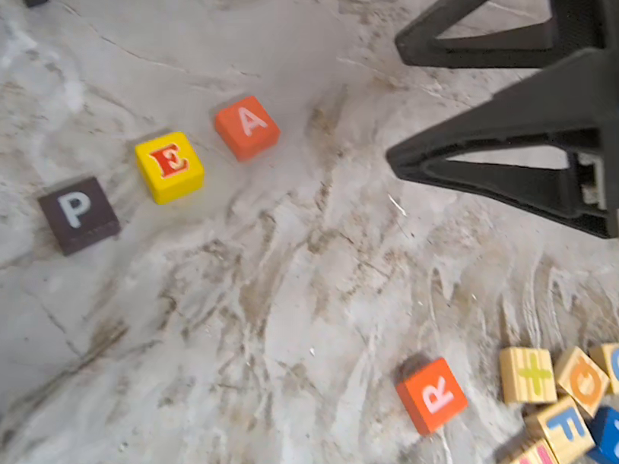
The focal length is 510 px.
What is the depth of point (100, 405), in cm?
25.0
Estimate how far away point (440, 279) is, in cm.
33.9
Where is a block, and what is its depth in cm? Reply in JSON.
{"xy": [172, 169], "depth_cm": 28.9}
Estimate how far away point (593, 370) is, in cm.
33.3
